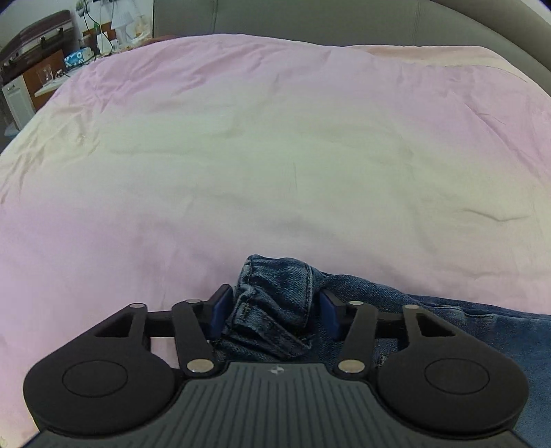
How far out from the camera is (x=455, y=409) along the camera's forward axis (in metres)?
0.037

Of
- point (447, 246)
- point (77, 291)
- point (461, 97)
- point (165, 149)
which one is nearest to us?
point (77, 291)

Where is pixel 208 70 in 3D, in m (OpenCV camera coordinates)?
(-0.114, -0.254, 0.341)

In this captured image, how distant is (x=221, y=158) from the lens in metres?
0.243

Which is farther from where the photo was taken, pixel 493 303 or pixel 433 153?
pixel 433 153

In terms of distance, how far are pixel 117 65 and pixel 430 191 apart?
1.838ft

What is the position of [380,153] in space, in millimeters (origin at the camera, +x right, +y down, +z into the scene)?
(110, -84, 257)

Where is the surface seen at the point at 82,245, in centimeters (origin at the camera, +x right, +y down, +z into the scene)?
(-17.7, 1.4, 17.9)

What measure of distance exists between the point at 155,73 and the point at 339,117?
1.048ft

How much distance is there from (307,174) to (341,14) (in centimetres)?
65.5

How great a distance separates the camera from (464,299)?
171 mm

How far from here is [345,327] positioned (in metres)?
0.096

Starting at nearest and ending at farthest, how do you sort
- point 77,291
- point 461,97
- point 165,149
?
point 77,291 → point 165,149 → point 461,97

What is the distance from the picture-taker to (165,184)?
223 mm

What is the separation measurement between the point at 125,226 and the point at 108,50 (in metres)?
1.282

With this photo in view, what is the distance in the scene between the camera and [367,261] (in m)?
0.192

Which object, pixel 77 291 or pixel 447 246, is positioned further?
pixel 447 246

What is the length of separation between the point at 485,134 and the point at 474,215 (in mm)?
227

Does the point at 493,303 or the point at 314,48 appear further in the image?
the point at 314,48

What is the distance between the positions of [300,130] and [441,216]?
0.578ft

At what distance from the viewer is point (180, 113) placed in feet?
0.939

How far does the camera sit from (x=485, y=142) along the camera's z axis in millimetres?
298

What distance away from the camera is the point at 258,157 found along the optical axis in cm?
24.5
